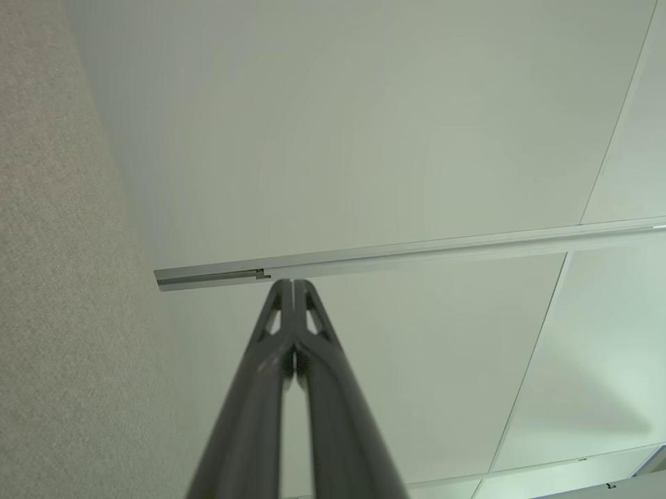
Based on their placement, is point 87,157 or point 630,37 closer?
point 87,157

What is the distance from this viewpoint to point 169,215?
0.59m

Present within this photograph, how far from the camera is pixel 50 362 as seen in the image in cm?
19.4

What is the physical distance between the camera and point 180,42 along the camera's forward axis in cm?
46.8

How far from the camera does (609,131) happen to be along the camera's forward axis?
2.031 feet

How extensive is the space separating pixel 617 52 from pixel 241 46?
1.945ft

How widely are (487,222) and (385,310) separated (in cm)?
27.0

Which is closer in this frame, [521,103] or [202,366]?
[521,103]

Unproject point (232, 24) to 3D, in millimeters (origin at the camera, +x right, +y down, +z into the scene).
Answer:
(-144, -325, 466)

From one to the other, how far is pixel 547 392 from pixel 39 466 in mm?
1136

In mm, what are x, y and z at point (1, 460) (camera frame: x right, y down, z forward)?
(-169, 109, 152)

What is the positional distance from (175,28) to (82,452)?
52.4 cm

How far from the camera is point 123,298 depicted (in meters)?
0.30

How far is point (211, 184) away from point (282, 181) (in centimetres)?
12.2

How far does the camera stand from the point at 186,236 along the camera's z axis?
0.61 meters

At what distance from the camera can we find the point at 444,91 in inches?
21.78

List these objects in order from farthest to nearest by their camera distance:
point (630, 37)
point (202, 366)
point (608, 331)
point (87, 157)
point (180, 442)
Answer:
point (608, 331) → point (202, 366) → point (630, 37) → point (180, 442) → point (87, 157)

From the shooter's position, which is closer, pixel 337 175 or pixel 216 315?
pixel 337 175

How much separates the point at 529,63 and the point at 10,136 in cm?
66.0

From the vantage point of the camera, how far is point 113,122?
0.51m

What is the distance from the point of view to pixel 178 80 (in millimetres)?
490

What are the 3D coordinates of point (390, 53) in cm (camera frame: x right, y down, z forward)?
(8.6, -29.6, 51.6)

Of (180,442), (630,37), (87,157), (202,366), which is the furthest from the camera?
(202,366)
